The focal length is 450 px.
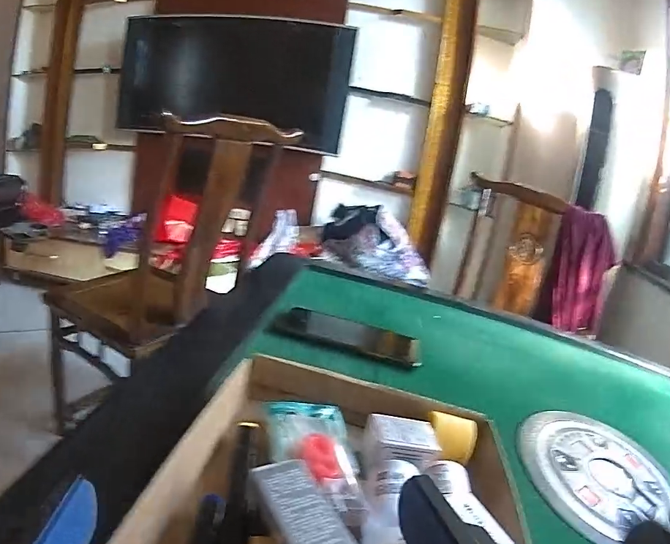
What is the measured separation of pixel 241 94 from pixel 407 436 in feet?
7.172

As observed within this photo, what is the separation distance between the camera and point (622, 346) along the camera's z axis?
1795 mm

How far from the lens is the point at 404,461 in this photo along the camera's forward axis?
274 millimetres

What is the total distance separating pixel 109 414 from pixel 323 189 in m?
2.163

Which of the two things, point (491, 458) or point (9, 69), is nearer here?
point (491, 458)

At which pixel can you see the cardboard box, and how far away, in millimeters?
[134,519], 167 millimeters

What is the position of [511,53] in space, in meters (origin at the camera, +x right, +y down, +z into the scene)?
(0.945, -1.146, 2.015)

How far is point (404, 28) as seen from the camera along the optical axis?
211.5 centimetres

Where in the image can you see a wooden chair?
[171,248]

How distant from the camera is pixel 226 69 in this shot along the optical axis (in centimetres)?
211.4

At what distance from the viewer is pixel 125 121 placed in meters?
2.236

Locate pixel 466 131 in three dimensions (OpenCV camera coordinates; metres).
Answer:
(0.677, -0.718, 2.148)

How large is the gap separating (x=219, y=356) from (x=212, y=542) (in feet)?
0.728

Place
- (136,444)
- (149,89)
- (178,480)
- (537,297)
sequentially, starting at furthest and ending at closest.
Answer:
(149,89) → (537,297) → (136,444) → (178,480)

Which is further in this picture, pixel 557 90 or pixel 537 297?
pixel 557 90

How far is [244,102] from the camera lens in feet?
7.083

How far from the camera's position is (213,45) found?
208.7 centimetres

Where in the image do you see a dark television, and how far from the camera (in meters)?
[233,77], 2.126 meters

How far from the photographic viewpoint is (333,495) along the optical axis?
22.2cm

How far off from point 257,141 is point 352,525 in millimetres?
904
